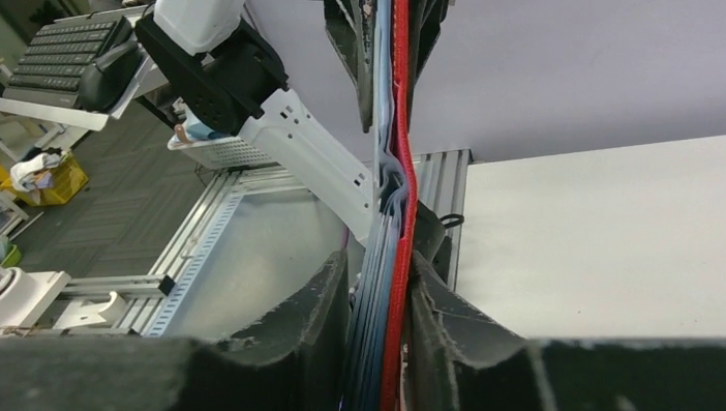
For this photo, is the surface at (142, 139) or the surface at (487, 267) closer to the camera? surface at (487, 267)
Quick one: depth of the surface at (152, 24) in mm? Leave out the unit. 408
How much is the distance from the surface at (142, 139) to the surface at (152, 24) in mm? Leave out the unit. 3496
What's the z-distance of the surface at (694, 181) from the camera in mm? Leave out the unit. 586
How far off is the surface at (133, 318) from whoever took this picture in mm? Leave out the unit. 776
Estimate depth: the surface at (1, 218). (in mm) Leave out the unit. 3073
the depth at the surface at (693, 222) in mm? Leave out the unit. 543
